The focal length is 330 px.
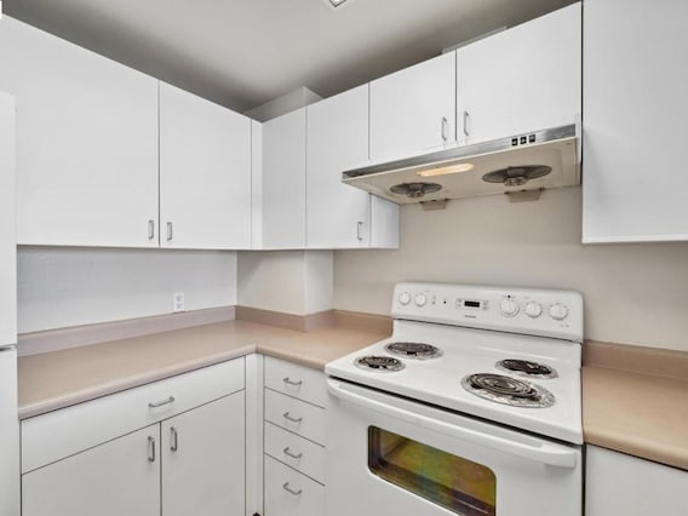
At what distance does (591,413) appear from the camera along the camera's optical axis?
94cm

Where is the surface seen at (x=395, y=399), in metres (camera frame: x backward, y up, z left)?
(-1.11, -0.47, -0.17)

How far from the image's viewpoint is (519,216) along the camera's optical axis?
4.97 ft

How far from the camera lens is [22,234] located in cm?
110

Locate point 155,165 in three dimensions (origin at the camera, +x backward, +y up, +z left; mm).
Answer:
(-1461, 425, 865)

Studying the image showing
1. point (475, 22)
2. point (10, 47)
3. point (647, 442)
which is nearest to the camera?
point (647, 442)

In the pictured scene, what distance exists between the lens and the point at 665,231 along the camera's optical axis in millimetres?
976

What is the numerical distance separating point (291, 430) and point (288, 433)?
2 centimetres

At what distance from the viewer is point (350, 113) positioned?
159 centimetres

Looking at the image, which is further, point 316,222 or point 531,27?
point 316,222

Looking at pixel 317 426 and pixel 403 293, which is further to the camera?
pixel 403 293

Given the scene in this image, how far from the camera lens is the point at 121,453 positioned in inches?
44.1

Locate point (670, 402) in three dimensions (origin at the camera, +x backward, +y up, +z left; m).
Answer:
(-1.02, -0.43, -0.96)

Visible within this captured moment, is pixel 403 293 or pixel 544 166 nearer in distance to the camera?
pixel 544 166

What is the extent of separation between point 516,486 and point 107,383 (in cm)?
131

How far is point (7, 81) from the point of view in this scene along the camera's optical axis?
1.06 meters

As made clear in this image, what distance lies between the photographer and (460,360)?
137cm

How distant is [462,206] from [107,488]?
183cm

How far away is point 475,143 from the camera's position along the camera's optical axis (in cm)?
101

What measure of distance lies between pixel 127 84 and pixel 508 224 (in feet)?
5.86

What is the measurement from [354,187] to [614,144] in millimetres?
923

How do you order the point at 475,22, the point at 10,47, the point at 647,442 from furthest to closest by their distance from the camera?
1. the point at 475,22
2. the point at 10,47
3. the point at 647,442

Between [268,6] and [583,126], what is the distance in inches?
48.6
